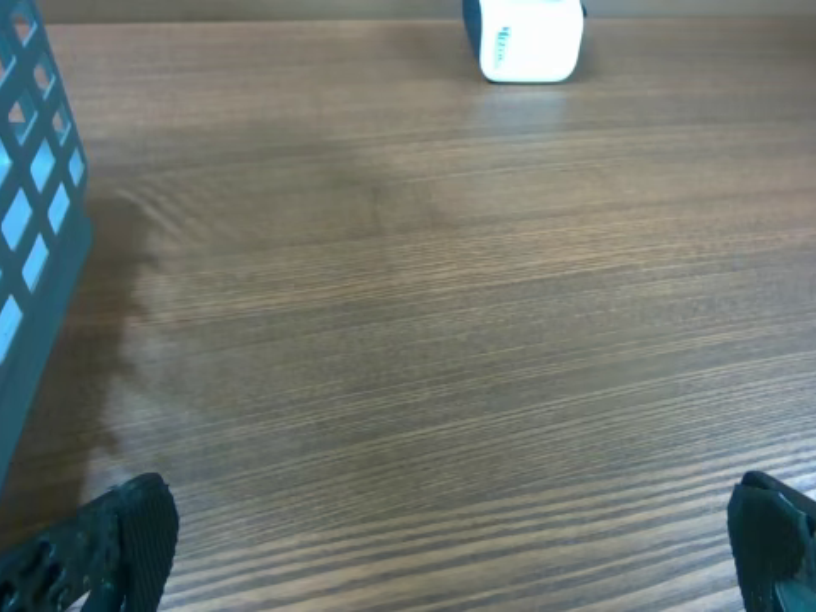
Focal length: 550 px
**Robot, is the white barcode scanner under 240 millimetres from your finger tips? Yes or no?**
No.

